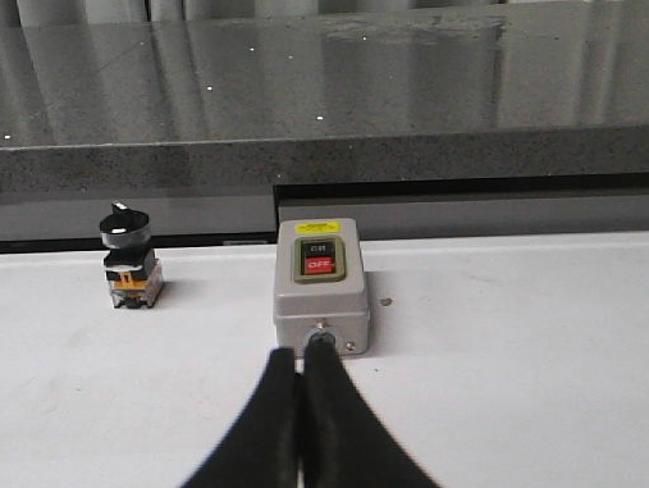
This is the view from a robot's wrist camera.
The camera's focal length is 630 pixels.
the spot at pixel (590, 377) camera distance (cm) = 37.9
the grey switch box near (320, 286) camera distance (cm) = 38.5
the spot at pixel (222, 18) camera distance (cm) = 98.2
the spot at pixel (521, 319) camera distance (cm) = 42.9
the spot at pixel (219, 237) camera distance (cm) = 54.5
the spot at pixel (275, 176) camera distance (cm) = 49.7
